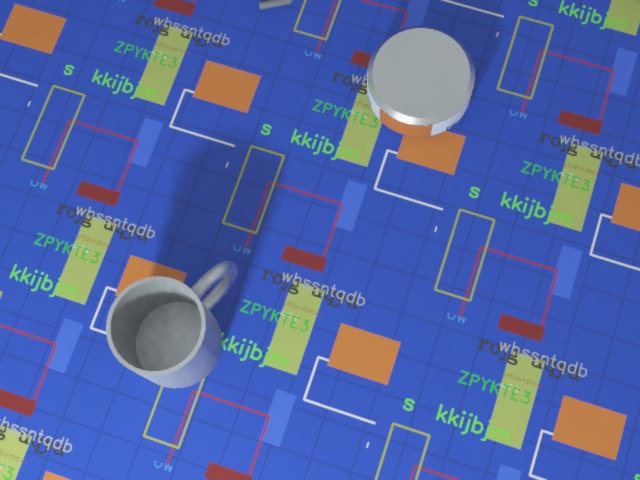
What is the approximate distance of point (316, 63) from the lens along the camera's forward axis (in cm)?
80.7

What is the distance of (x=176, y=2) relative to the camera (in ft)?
2.713

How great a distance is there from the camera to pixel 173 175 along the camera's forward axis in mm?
787

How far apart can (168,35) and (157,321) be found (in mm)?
245

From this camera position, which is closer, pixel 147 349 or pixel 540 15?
pixel 147 349

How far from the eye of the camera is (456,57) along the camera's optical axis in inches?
30.13

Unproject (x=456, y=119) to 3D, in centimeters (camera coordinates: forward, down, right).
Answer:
(77.5, -9.6, 10.9)

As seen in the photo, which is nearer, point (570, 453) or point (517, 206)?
point (570, 453)

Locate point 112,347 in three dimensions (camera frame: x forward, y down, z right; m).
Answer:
(0.670, 0.074, -0.143)

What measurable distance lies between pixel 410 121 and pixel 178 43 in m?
0.212

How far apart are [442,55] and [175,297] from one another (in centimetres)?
28.2

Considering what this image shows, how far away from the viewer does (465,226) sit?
766 millimetres

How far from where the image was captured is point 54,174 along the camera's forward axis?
2.598ft

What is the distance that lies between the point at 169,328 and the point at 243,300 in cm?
6.1

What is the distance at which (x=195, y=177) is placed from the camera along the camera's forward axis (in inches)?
30.95

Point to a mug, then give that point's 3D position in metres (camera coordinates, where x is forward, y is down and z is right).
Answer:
[169,327], at (0.752, 0.068, -0.117)

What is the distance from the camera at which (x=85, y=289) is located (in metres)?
0.766
